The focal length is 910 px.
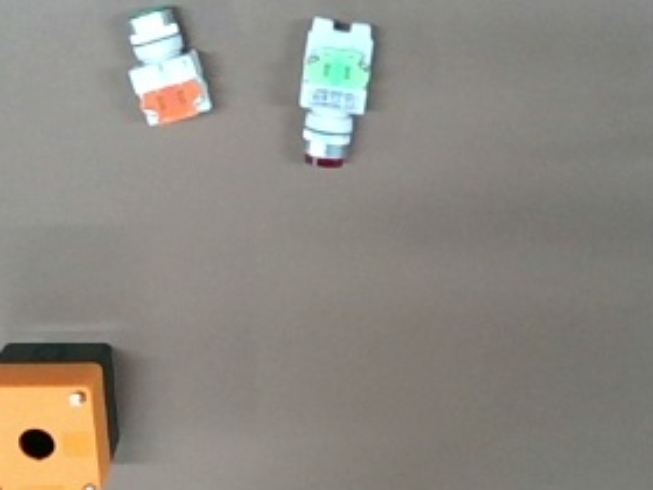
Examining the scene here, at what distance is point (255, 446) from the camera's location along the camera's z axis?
617 mm

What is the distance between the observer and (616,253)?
1.899 ft

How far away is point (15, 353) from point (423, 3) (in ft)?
1.101

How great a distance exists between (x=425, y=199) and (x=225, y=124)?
132 millimetres

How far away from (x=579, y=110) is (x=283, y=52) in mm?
183

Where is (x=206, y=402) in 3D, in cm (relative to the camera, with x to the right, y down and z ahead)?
(-8.0, 10.5, 60.5)

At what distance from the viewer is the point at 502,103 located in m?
0.547

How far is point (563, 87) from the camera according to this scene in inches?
21.43

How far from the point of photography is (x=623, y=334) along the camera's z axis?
0.597m

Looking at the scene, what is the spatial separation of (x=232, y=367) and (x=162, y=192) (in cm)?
12.5

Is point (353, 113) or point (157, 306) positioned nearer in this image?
point (353, 113)

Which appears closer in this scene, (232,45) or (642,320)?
(232,45)

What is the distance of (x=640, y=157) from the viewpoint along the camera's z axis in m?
0.559

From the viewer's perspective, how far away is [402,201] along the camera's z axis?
0.564 m

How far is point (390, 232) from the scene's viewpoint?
57.1 cm

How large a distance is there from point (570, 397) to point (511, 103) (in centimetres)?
20.7

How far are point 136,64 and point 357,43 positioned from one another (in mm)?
131

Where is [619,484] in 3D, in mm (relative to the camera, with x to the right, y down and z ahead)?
(208, 170, 634)

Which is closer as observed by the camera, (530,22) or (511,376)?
(530,22)

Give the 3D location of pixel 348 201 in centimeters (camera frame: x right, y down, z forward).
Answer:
(1.4, -2.7, 56.3)

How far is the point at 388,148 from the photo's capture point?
21.80 inches
